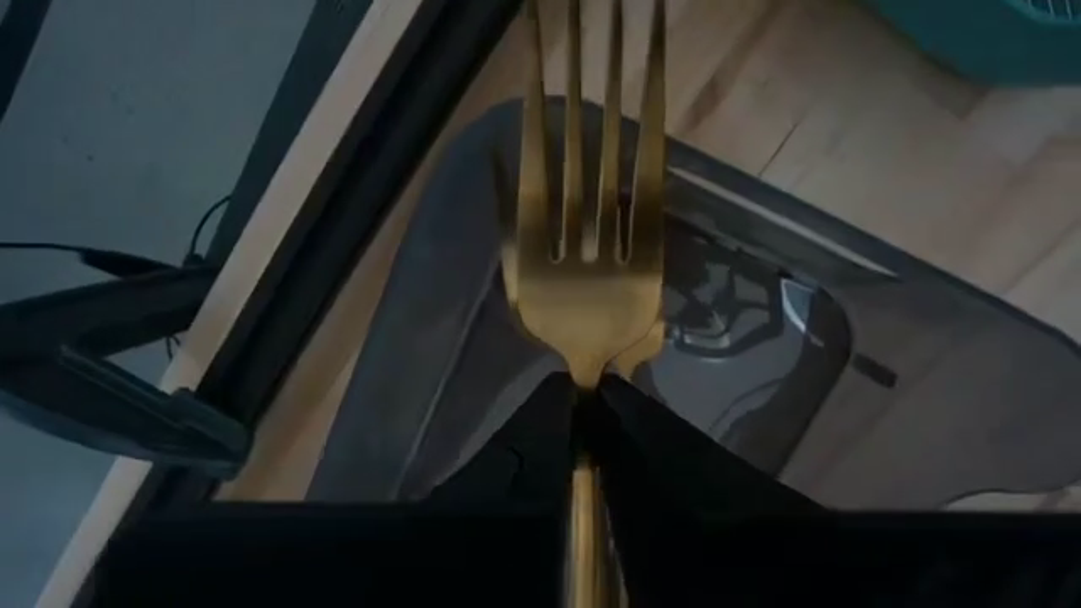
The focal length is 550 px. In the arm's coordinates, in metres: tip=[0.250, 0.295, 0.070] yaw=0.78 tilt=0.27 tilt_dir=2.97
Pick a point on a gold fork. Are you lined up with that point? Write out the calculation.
Gold fork: pixel (588, 237)
Spot straight below the gripper: (611, 335)
Offset right in the image ≈ -0.002 m
Offset up in the image ≈ 0.033 m
Image right, in the arm's axes = (cos(yaw), sin(yaw)) = (cos(0.78), sin(0.78)) = (0.711, 0.703)
Image up, in the arm's axes = (-sin(yaw), cos(yaw)) = (-0.703, 0.711)
Move = offset right × image right + offset up × image up = -0.002 × (0.711, 0.703) + 0.033 × (-0.703, 0.711) = (-0.025, 0.022) m
Target = tip + move = (0.250, 0.295) + (-0.025, 0.022) = (0.225, 0.317) m
Length of the move = √((-0.025)² + 0.022²) = 0.033 m
Lined up (within 0.02 m)? 0.033 ≥ 0.02, so no
